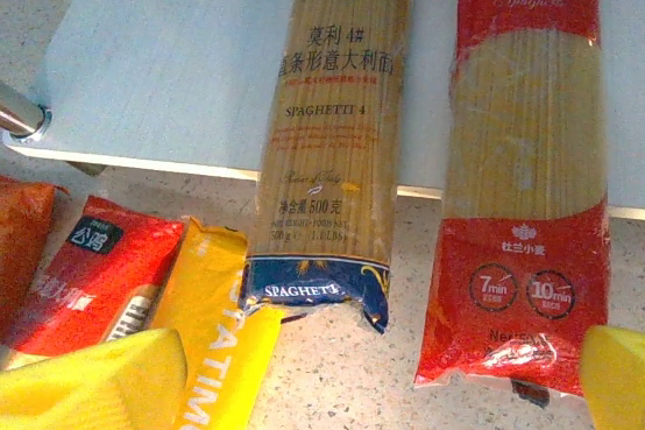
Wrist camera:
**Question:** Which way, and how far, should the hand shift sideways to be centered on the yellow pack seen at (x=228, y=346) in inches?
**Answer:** left: 3.5

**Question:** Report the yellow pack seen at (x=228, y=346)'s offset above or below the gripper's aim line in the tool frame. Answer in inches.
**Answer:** down: 5.5

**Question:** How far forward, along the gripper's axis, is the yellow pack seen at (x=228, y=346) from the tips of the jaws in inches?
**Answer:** 5.3

